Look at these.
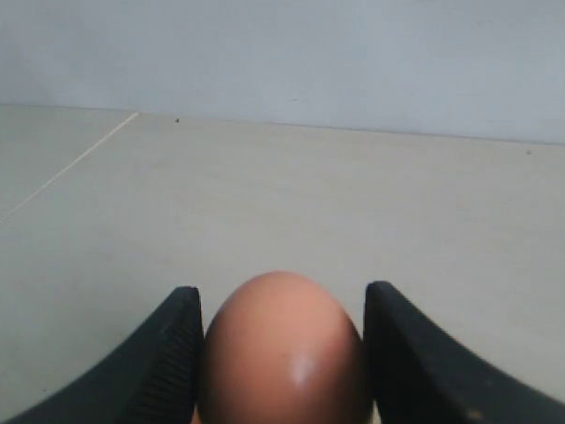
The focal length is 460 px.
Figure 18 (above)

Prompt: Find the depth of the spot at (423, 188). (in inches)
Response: Close to 14.3 inches.

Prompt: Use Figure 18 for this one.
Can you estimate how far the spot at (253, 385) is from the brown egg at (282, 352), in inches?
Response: 0.4 inches

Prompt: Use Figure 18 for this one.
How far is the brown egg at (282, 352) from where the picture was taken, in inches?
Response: It's about 3.9 inches away.

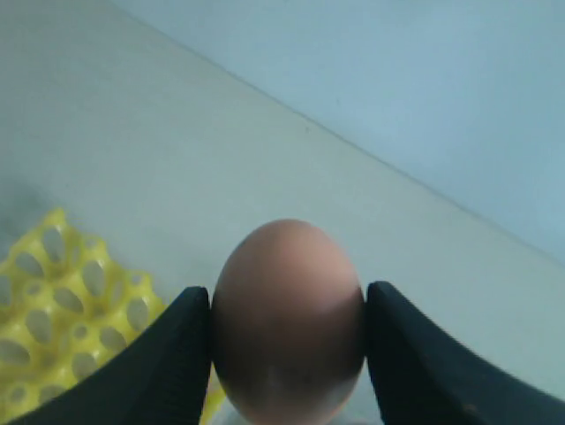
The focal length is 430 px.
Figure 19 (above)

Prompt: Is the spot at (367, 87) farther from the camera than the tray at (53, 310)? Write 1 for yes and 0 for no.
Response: 1

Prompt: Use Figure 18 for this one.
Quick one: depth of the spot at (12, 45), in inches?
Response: Approximately 33.3 inches.

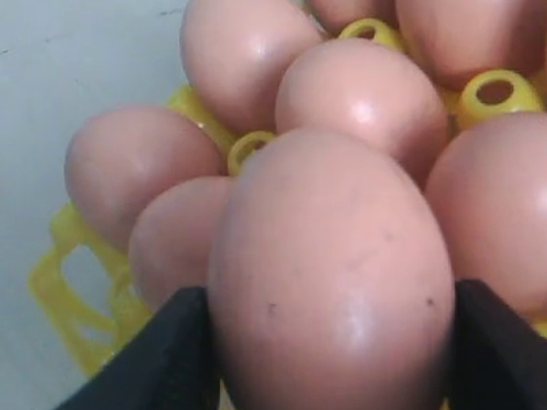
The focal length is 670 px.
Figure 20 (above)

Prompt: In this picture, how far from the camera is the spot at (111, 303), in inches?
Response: It's roughly 7.4 inches from the lens.

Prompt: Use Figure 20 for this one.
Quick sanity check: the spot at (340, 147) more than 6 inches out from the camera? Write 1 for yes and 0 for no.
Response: 0

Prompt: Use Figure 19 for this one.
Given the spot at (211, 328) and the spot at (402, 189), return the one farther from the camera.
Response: The spot at (402, 189), I'd say.

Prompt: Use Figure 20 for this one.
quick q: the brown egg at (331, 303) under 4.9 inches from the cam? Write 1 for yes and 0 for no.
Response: 1

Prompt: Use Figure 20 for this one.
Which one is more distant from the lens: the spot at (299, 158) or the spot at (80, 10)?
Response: The farther one is the spot at (80, 10).

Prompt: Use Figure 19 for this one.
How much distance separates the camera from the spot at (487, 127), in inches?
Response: It's 14.8 inches away.

